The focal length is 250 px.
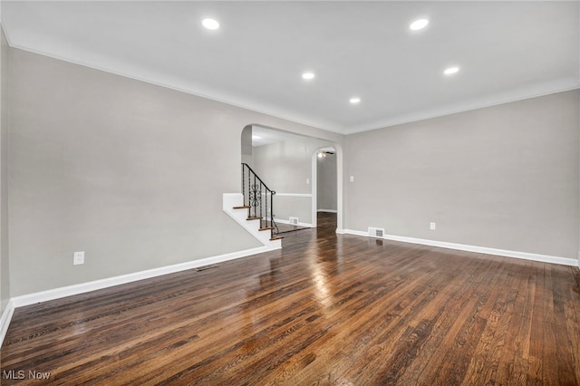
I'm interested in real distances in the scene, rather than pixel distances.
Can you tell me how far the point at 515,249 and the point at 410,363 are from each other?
363 cm

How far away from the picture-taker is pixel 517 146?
3822 millimetres

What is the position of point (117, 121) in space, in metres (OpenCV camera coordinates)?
(-2.00, -0.82, 2.85)

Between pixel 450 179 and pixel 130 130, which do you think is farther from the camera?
pixel 450 179

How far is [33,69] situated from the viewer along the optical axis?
2.41m

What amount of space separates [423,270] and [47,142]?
14.9 ft

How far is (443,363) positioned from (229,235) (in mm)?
3015

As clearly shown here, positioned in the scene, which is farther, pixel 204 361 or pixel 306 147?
pixel 306 147

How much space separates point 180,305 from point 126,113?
228 cm

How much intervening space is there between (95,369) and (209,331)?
687 millimetres

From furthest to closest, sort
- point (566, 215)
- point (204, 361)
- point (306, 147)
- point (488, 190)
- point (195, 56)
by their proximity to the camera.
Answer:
point (306, 147), point (488, 190), point (566, 215), point (195, 56), point (204, 361)

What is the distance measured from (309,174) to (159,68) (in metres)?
4.65

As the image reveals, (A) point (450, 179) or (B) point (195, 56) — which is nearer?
(B) point (195, 56)

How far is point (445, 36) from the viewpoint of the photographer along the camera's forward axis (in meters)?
2.39

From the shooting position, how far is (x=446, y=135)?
4.54m

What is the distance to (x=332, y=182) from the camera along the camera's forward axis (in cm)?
1083

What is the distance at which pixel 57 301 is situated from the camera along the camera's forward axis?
241 centimetres

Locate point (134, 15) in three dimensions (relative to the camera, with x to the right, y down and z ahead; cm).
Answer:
(-134, -153, 212)

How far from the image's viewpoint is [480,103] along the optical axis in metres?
4.10

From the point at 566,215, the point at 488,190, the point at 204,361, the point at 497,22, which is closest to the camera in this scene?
the point at 204,361

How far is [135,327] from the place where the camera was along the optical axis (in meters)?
1.95

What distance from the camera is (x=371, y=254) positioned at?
13.4 ft

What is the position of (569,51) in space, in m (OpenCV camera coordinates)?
(3.05, -1.55, 2.69)
